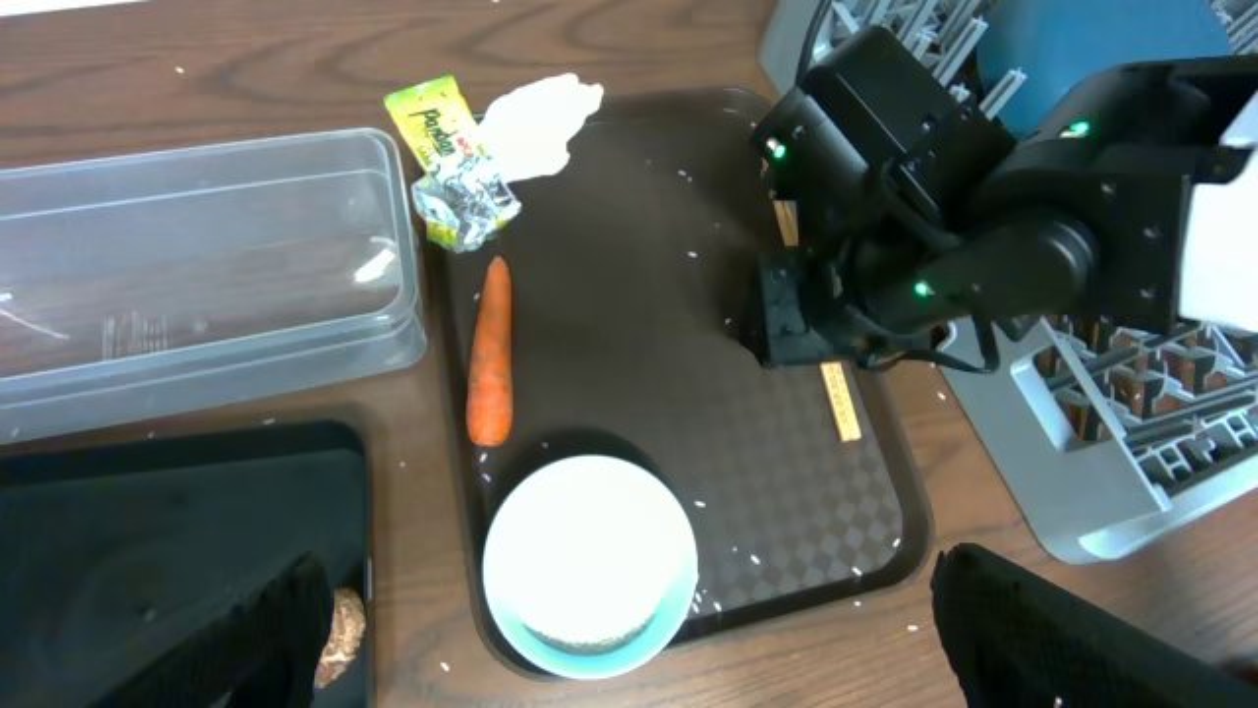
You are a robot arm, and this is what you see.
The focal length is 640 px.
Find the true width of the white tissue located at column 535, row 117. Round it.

7 cm

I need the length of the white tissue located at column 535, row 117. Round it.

10 cm

